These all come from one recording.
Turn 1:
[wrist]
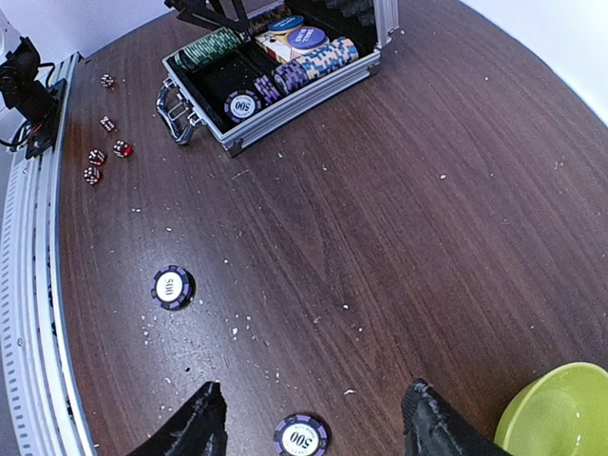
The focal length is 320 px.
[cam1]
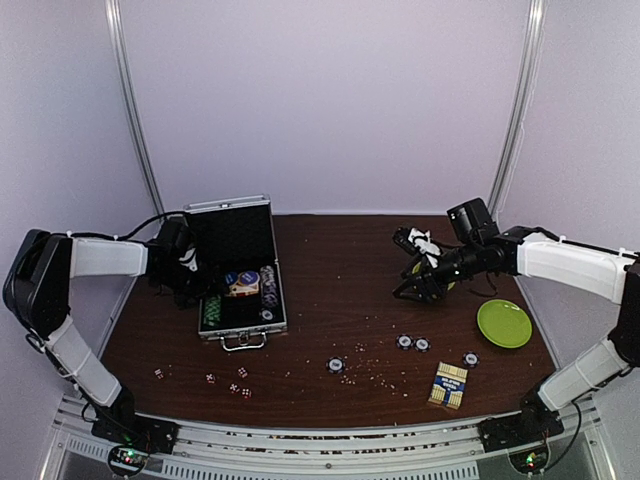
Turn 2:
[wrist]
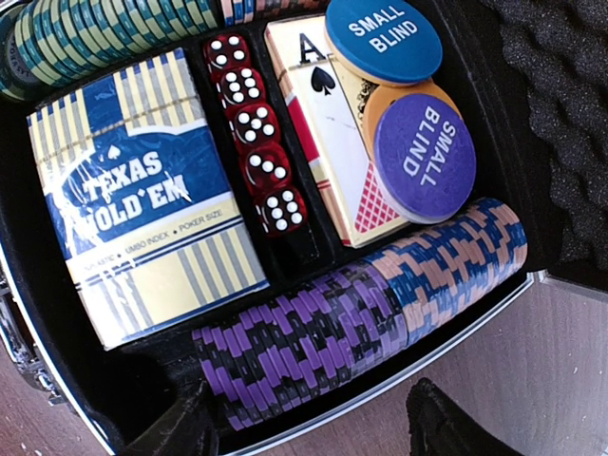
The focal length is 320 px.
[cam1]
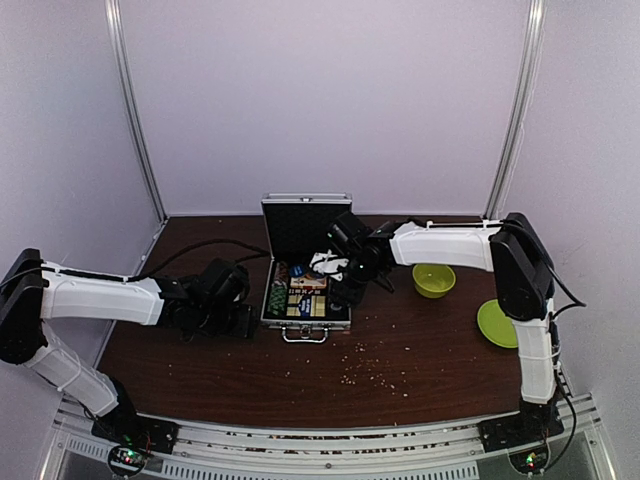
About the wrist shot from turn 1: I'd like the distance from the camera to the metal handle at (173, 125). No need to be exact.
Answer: Approximately 34cm.
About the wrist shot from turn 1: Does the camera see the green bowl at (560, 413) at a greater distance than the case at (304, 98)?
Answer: no
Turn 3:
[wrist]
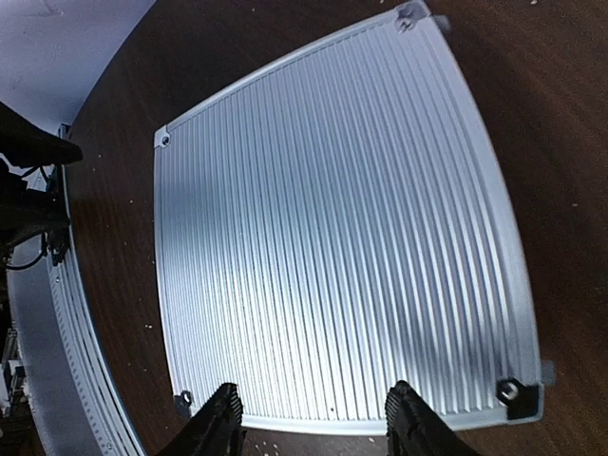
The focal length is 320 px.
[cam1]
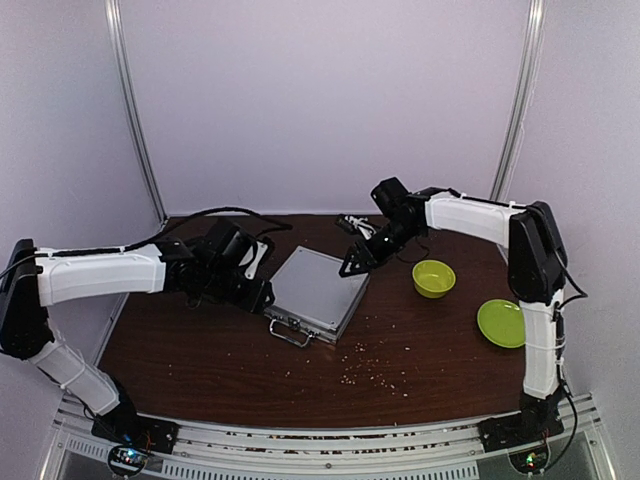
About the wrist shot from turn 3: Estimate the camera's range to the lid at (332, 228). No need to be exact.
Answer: Roughly 15cm.
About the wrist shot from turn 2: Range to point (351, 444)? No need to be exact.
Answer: 15cm.
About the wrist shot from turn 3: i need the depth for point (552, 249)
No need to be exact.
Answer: It's roughly 15cm from the lens.
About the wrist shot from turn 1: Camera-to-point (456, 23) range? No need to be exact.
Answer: Looks like 39cm.
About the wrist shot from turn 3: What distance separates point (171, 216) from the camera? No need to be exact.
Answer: Estimated at 20cm.
